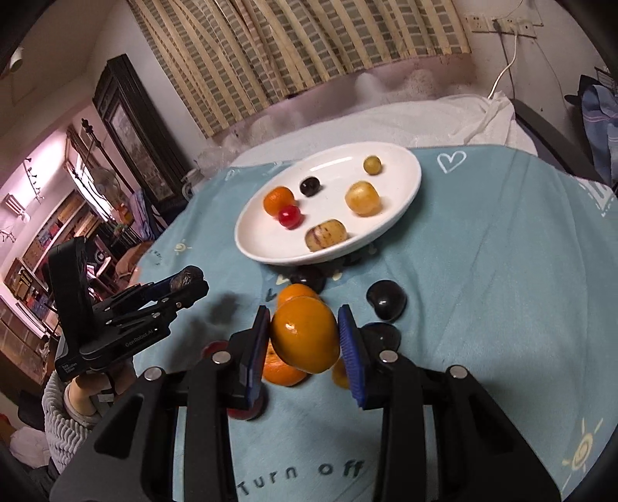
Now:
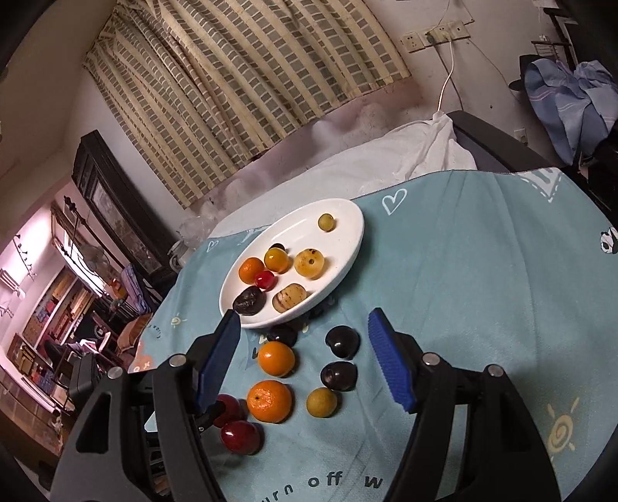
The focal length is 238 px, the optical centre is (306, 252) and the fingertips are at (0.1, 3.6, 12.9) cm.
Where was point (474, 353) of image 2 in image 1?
[537, 345]
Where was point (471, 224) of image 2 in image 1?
[537, 206]
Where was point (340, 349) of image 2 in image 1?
[384, 309]
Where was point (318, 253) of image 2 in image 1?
[373, 190]
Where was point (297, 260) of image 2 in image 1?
[348, 192]
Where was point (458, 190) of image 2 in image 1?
[524, 169]
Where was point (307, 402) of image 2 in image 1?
[333, 368]
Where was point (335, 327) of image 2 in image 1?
[381, 281]
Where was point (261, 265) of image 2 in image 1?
[291, 196]
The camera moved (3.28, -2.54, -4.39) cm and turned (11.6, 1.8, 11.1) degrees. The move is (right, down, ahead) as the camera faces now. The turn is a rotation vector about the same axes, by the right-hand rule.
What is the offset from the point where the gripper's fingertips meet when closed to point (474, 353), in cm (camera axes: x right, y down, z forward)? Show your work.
In image 1: (537, 345)
Lens distortion: too large to triangulate
Depth: about 12.6 cm
Right of the camera: about 12.0 cm
Down from the camera: about 7.2 cm
From the fingertips = (right, down, depth) - fingertips = (12.0, 7.2, 12.6) - (0.1, 3.6, 12.9) = (11.9, 3.6, -0.3) cm
Would closing now pinch that exact spot? no
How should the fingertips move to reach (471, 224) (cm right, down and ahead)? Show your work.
In image 1: (537, 206)
Lens distortion: too large to triangulate
Depth: about 19.8 cm
Right of the camera: about 16.8 cm
Down from the camera: about -2.8 cm
From the fingertips = (right, down, depth) - fingertips = (16.8, -2.8, 19.8) - (0.1, 3.6, 12.9) = (16.7, -6.4, 6.9) cm
Would closing now pinch that exact spot? no
